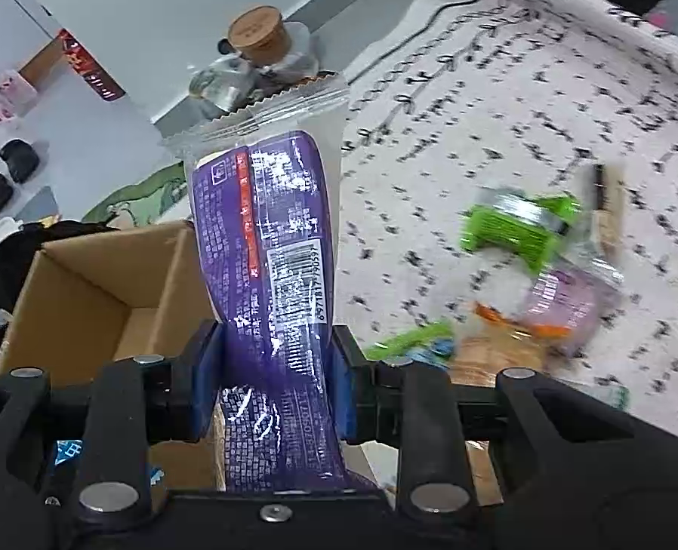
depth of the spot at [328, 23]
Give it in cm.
134.8 centimetres from the camera.

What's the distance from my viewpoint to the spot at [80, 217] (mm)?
The camera is 1427 millimetres from the spot at [80, 217].

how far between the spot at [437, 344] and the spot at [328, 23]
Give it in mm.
They're about 1255 millimetres apart.

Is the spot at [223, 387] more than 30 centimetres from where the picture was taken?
No.

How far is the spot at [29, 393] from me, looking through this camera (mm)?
I'd estimate 80 millimetres.

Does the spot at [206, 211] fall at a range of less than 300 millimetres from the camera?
Yes.

